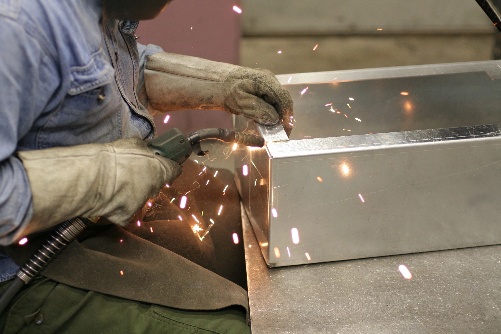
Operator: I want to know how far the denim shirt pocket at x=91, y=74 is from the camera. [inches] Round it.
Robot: 46
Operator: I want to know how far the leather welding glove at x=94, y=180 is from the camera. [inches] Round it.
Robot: 46
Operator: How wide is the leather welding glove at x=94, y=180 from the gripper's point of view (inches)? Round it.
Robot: 5
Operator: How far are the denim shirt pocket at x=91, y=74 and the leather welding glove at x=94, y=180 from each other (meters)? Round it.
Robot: 0.20
